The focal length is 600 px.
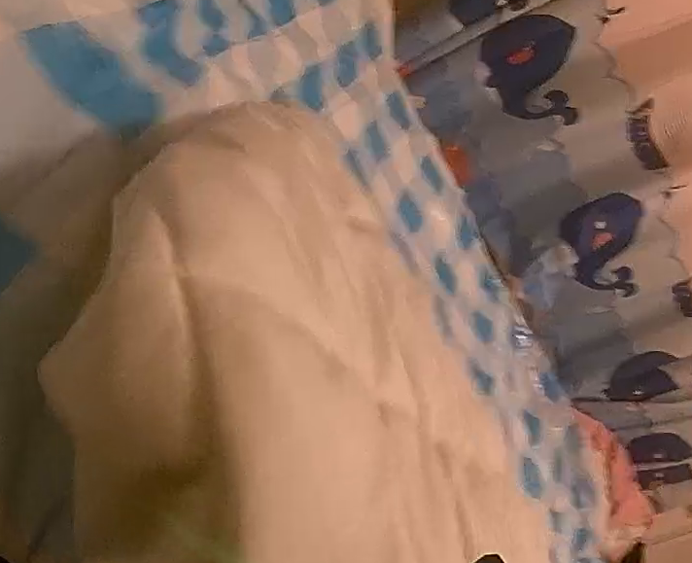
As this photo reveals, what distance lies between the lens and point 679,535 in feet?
5.77

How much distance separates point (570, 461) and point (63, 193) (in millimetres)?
1085

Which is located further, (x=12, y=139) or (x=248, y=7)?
(x=248, y=7)

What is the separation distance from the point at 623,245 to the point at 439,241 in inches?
24.10

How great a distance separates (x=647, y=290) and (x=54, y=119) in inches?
54.53

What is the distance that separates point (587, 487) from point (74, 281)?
1.15m

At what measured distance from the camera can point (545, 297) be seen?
130.1 centimetres

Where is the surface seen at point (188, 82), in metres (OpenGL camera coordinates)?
(-0.069, 0.096, -0.265)

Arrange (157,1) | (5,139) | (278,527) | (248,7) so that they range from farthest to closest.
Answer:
(248,7)
(157,1)
(5,139)
(278,527)

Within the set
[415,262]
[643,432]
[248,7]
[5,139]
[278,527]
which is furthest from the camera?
[643,432]

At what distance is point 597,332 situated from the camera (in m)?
1.37

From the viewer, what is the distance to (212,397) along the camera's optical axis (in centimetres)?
8.5

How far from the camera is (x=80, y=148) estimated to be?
0.16 m

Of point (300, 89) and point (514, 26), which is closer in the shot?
point (300, 89)

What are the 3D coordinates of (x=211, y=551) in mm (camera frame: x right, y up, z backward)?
(-18, -38, -76)

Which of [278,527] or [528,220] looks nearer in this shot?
[278,527]

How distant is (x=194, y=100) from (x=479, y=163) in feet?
3.35

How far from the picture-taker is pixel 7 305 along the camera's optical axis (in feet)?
0.37

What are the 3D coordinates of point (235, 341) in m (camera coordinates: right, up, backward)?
(-0.017, -0.009, -0.091)

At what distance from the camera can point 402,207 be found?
784 millimetres

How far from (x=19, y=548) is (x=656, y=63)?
1.31 m

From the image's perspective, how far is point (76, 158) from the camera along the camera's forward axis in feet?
0.52

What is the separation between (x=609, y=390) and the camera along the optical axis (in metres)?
1.45
